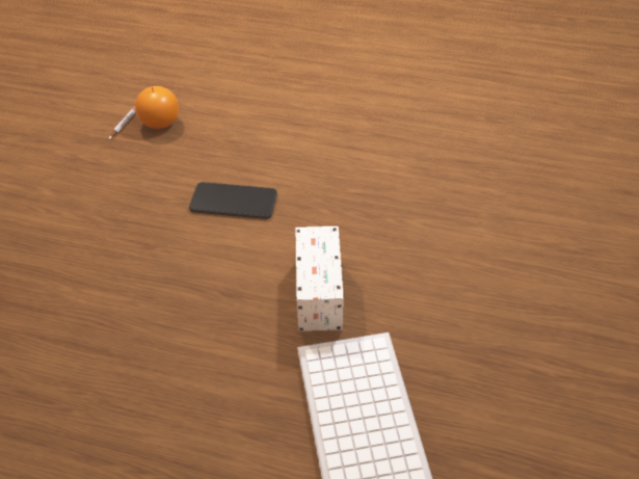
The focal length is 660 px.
> The box seen at 319,278 — depth? I need it in centimeters. Answer in JSON.
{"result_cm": 91.0}
> how far is it point 400,273 to the box seen at 319,278
I need it in centimeters. Answer in JSON.
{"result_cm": 16.1}
> Say the depth of the phone seen at 234,200. I need it in centimeters. Answer in JSON.
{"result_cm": 110.7}
> At what distance from the camera does the keyboard seen at 370,450 appear? I need it in centimeters. Answer in JSON.
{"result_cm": 81.3}
> Along the viewing direction, how far away is point 143,114? I need it in centimeters. Answer in JSON.
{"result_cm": 119.8}
> ok so point 400,273 and point 456,127, which one is further away from the camera in this shot
Answer in JSON.
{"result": "point 456,127"}
> depth of point 567,368
I need it in centimeters. Answer in JSON.
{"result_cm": 90.1}
